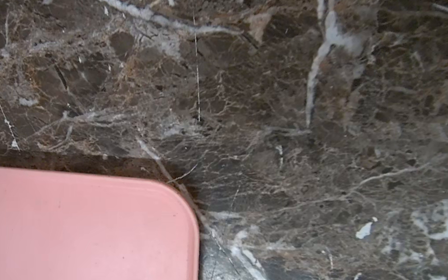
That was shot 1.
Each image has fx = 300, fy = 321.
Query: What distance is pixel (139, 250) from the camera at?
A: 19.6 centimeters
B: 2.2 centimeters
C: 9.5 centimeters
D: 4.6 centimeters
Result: A
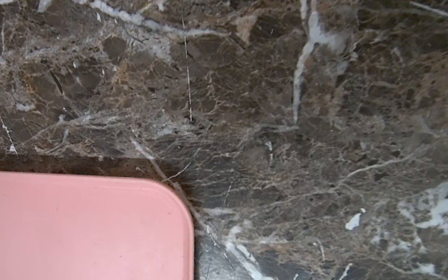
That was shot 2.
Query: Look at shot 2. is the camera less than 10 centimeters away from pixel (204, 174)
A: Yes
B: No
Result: B
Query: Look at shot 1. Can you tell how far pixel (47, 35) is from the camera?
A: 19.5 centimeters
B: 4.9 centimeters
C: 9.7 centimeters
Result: A
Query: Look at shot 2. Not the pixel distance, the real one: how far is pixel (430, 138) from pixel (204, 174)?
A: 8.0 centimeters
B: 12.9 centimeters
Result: B
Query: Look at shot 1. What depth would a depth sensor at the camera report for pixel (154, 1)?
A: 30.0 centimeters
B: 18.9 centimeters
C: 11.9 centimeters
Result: B
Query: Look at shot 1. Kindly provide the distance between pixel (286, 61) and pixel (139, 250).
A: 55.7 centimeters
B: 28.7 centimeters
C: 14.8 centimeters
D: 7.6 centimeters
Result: C
